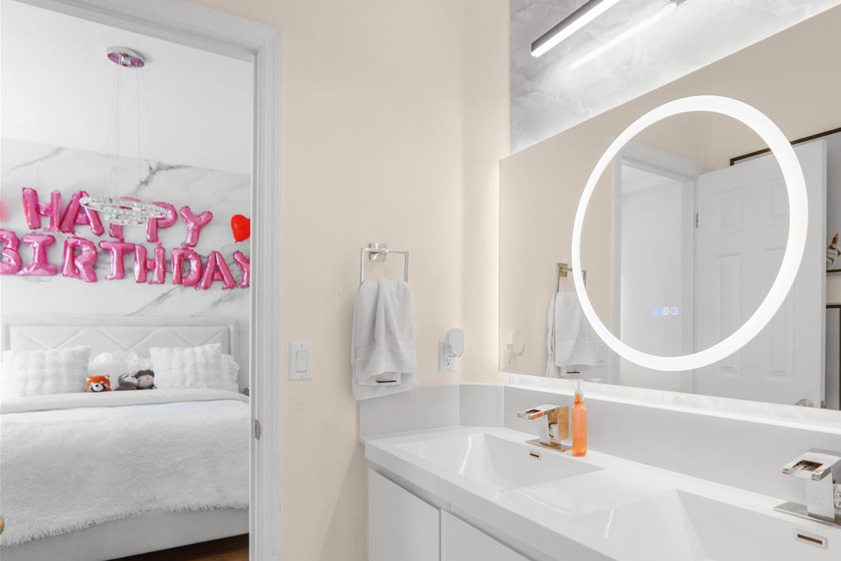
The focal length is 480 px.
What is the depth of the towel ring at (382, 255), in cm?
156.6
